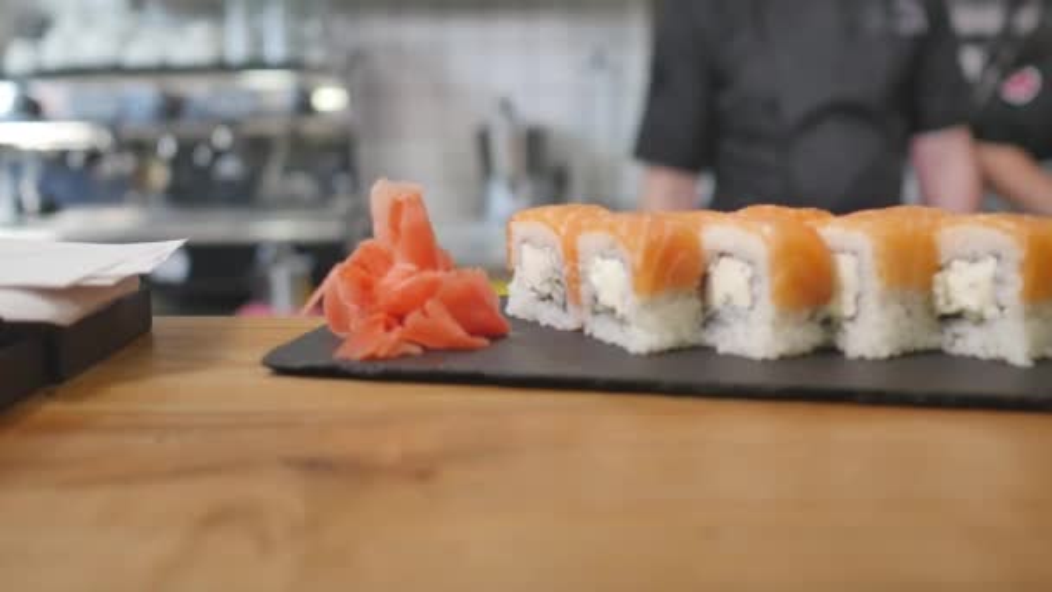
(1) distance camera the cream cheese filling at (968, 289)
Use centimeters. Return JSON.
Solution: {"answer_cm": 41.8}
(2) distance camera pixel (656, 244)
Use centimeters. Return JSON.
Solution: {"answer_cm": 41.7}
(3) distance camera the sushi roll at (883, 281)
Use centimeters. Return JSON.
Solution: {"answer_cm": 41.7}
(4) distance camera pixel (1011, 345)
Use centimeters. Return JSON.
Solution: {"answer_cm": 41.5}
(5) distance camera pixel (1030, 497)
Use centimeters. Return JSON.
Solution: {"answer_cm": 32.6}
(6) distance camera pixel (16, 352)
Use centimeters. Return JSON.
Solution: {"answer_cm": 38.7}
